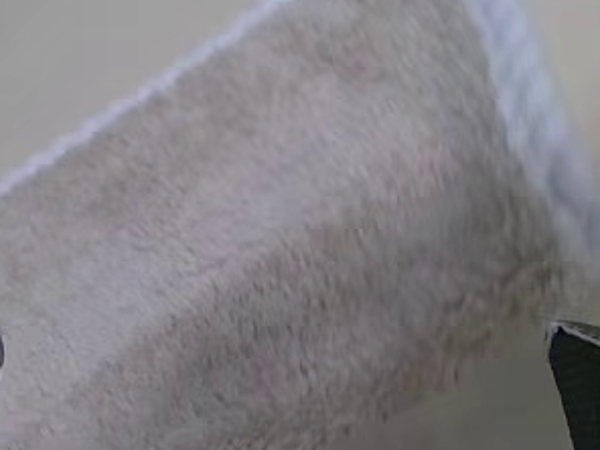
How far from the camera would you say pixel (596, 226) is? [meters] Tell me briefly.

In camera coordinates, pixel (596, 226) has a depth of 0.14 meters.

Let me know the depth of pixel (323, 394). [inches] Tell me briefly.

The camera sees pixel (323, 394) at a depth of 6 inches.

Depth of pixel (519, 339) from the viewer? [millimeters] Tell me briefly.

Pixel (519, 339) lies at roughly 133 millimeters from the camera.

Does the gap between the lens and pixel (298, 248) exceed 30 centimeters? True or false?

false

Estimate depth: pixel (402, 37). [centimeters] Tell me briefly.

Seen from the camera, pixel (402, 37) lies at a depth of 18 centimeters.

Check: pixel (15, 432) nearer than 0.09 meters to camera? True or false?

false

